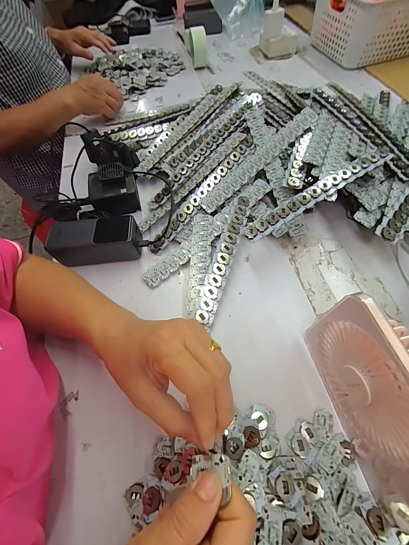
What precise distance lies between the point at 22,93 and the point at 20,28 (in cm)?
16.7

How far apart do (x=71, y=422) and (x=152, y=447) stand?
0.334 ft

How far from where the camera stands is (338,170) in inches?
13.80

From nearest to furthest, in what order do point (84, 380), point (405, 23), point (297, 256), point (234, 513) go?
1. point (234, 513)
2. point (84, 380)
3. point (297, 256)
4. point (405, 23)

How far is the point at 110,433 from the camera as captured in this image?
0.26m

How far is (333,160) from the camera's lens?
0.36 m

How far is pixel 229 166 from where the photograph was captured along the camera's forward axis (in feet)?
1.33

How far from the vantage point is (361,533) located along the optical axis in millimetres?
194

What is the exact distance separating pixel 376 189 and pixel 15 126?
2.357 feet

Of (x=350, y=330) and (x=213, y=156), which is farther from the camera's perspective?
(x=213, y=156)

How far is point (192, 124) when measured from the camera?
0.49m

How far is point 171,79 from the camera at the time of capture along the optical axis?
696mm

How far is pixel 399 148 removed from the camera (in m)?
0.38

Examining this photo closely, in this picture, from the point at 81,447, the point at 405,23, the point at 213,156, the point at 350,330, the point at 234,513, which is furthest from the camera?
the point at 405,23

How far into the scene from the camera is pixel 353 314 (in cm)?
19.8

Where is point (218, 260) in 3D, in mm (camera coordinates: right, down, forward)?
(20, -17, 339)

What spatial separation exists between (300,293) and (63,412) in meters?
0.34

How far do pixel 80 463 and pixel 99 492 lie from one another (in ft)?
0.12

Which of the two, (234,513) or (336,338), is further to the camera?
(336,338)

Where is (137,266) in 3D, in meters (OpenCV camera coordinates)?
(-0.106, -0.009, 0.370)

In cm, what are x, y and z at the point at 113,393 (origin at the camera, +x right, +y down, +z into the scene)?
(-11.1, 14.9, 28.0)

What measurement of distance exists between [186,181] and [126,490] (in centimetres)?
42.7

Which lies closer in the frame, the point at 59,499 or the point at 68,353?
the point at 59,499
